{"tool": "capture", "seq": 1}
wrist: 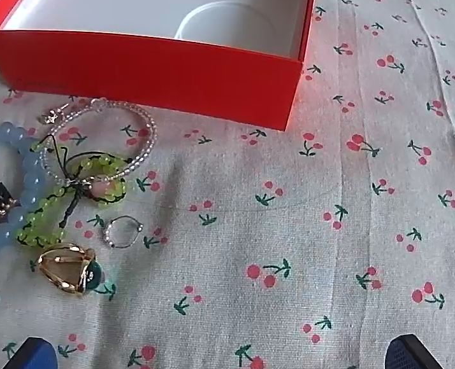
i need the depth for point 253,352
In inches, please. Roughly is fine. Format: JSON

{"answer_in": 6}

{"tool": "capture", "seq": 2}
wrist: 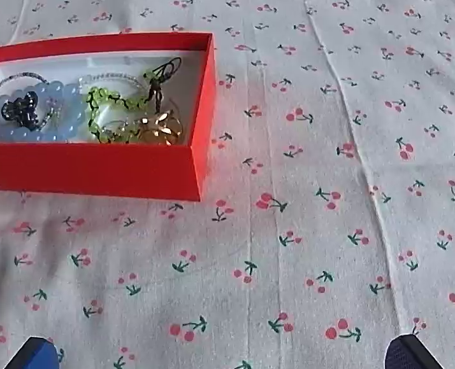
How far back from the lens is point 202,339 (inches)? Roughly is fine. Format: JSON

{"answer_in": 7}

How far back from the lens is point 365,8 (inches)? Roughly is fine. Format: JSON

{"answer_in": 14}

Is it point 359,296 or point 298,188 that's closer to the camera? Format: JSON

{"answer": "point 359,296"}

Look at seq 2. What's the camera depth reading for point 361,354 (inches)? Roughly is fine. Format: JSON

{"answer_in": 7}

